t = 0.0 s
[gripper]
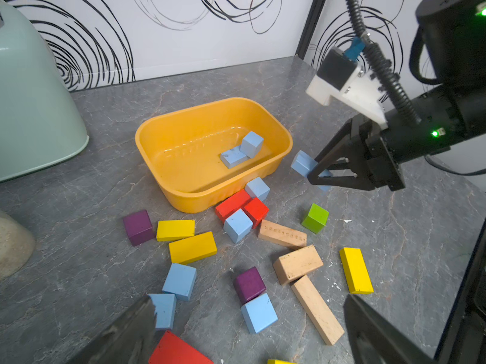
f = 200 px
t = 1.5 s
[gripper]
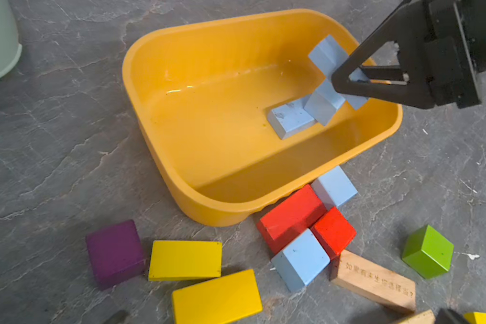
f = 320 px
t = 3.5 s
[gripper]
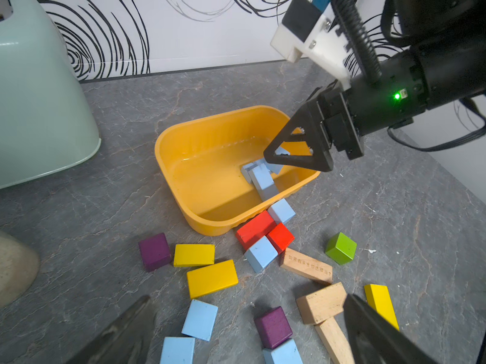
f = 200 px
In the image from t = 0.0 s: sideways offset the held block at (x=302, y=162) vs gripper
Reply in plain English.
8 centimeters right or so.
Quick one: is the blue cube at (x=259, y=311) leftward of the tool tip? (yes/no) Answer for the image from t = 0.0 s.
No
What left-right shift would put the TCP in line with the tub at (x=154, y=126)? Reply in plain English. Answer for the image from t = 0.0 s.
15 centimeters left, roughly.
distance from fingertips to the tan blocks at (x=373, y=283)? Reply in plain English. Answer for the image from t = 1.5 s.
That's about 20 centimeters.
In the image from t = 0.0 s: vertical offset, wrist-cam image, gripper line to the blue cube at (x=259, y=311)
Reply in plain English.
Jog 14 centimeters down.
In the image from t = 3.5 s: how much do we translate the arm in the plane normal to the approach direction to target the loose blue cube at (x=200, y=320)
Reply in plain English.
The move is 5 centimeters left and 13 centimeters down.
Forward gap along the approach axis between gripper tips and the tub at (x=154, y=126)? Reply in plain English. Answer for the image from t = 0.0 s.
About 27 centimeters.
